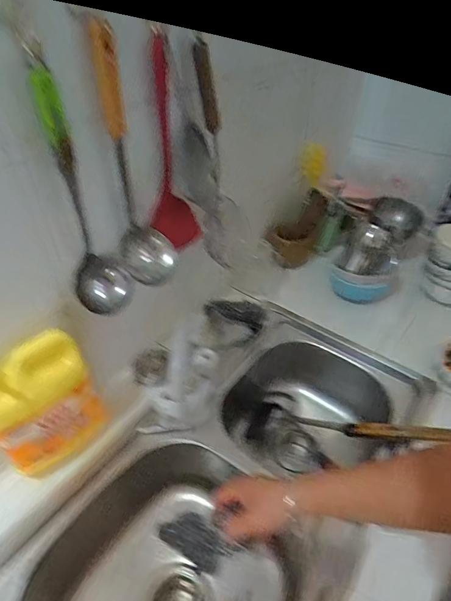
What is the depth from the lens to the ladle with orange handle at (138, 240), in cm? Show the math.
Edge pixels: (109, 23), (147, 285)
Real size parallel to the image plane ≈ 36.2 cm
Size in pixels = √((147 − 109)² + (285 − 23)²) = 265 px
Focal length ≈ 390 px
Distance from the camera = focal length × real size / size in pixels = 390 × 36.2 / 265 = 53.3 cm
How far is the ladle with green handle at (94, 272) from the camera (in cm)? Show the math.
Edge pixels: (30, 68), (124, 307)
Real size parallel to the image plane ≈ 32.7 cm
Size in pixels = √((124 − 30)² + (307 − 68)²) = 257 px
Distance from the camera = focal length × real size / size in pixels = 390 × 32.7 / 257 = 49.6 cm
